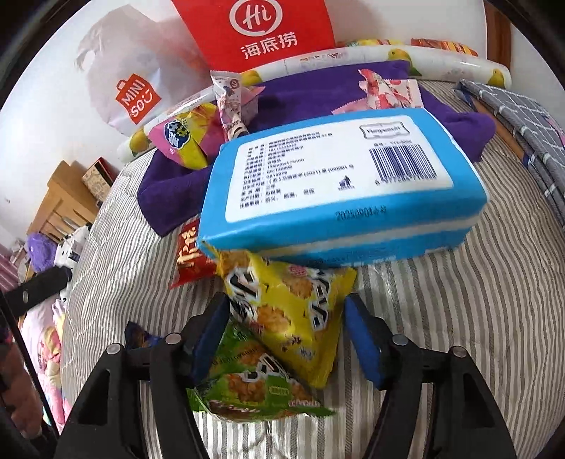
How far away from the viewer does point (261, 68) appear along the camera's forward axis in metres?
0.255

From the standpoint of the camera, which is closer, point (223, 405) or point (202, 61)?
point (223, 405)

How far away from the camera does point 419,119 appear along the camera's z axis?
10.3 centimetres

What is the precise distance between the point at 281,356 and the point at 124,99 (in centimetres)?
49.6

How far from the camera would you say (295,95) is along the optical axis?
0.824ft

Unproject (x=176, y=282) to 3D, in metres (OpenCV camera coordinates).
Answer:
(-0.083, 0.032, 0.147)

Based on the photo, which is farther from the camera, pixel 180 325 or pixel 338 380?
pixel 180 325

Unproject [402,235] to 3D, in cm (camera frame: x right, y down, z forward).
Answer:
(5.8, -0.2, 9.9)

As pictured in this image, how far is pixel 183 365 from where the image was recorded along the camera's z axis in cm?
6.2

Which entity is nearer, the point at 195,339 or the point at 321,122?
the point at 195,339

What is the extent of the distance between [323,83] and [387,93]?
13.0 cm

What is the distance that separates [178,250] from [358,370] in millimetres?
147

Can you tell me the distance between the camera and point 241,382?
0.261ft

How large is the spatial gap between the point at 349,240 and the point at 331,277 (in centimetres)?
2.4

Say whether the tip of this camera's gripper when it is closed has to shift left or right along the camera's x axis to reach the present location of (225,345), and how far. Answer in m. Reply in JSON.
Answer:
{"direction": "left", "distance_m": 0.030}

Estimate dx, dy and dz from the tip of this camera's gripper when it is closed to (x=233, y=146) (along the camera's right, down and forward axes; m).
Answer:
(-0.037, -0.100, 0.007)

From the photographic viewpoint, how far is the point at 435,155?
0.087 meters

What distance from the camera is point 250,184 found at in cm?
10.9

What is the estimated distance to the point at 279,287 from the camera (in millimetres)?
93

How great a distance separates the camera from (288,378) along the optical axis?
0.092 meters

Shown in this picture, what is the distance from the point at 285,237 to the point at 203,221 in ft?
0.150

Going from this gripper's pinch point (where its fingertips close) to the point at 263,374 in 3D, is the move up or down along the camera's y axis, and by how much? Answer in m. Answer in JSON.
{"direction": "down", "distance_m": 0.026}

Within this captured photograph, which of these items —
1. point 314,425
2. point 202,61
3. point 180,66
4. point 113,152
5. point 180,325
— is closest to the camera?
point 314,425

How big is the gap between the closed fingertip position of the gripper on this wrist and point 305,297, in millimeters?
35

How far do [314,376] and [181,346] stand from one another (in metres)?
0.067

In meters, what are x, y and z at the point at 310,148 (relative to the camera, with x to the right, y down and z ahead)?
(0.013, -0.050, 0.111)

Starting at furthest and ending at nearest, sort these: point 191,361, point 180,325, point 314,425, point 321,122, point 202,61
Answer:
1. point 202,61
2. point 180,325
3. point 321,122
4. point 314,425
5. point 191,361
